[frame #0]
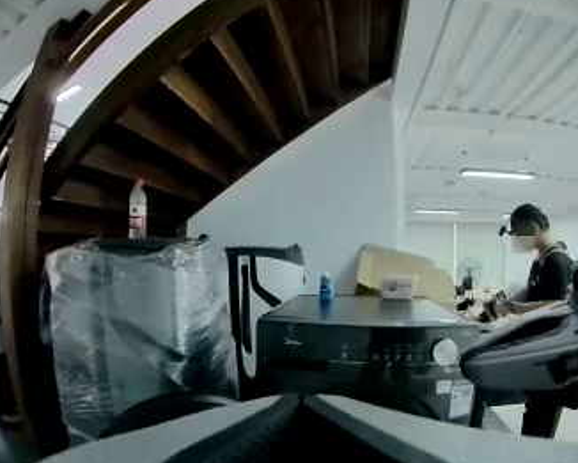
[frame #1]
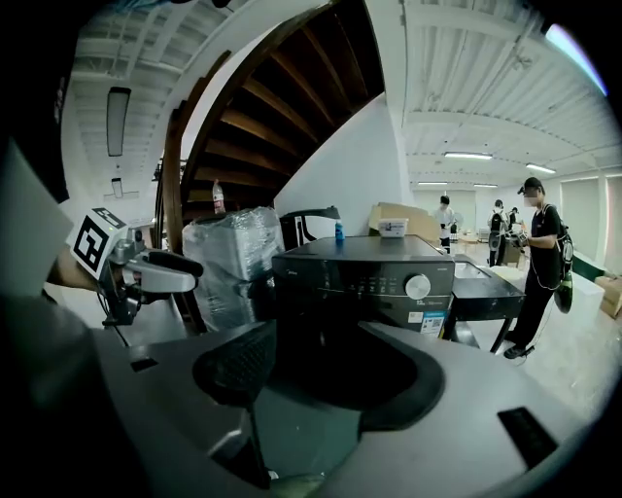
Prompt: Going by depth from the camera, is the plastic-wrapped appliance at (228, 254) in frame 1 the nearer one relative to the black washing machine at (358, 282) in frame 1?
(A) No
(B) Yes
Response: A

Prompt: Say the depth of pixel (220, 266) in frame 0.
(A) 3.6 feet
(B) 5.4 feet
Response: A

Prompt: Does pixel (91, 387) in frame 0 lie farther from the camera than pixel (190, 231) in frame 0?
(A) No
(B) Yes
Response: A

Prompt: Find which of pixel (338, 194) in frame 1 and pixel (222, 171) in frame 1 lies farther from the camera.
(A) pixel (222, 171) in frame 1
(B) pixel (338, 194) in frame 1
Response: B

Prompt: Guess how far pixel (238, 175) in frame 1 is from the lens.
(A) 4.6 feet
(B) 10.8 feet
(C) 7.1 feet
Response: A

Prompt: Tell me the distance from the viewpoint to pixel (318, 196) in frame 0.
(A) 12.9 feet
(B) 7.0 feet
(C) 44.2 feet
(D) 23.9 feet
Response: B

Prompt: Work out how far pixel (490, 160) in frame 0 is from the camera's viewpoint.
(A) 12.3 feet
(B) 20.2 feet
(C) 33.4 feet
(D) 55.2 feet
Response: A

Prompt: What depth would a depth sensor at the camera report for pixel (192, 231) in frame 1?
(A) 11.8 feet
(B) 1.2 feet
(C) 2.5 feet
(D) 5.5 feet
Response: C

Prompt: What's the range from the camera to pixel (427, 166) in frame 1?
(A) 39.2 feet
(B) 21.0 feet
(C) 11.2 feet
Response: C

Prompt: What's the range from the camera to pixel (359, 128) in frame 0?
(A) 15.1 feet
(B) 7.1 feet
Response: B

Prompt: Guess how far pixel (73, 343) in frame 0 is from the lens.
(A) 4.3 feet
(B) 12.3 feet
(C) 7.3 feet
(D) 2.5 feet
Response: D

